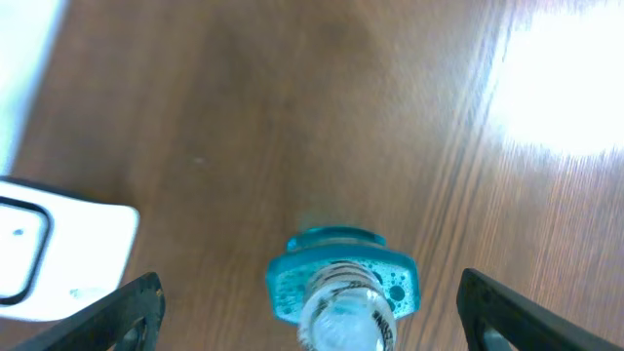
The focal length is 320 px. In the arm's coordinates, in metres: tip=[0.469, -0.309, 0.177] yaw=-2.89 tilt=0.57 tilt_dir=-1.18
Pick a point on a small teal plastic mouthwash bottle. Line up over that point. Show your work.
Small teal plastic mouthwash bottle: at (336, 258)
Going straight down, the gripper lands at: (319, 262)
Gap right in the image ≈ 0.008 m
Gap up in the image ≈ 0.001 m
Image right, in the arm's axes = (cos(yaw), sin(yaw)) = (cos(-2.89), sin(-2.89)) = (-0.969, -0.249)
Image up, in the arm's axes = (-sin(yaw), cos(yaw)) = (0.249, -0.969)
Move = gap right * image right + gap up * image up = 0.008 * (-0.969, -0.249) + 0.001 * (0.249, -0.969) = (-0.008, -0.003) m
New position = tip + move = (0.469, -0.309) + (-0.008, -0.003) = (0.461, -0.312) m
Distance to move = sqrt((-0.008)^2 + (-0.003)^2) = 0.009 m
Lined up to begin with (within 0.02 m)? 0.009 < 0.02, so yes
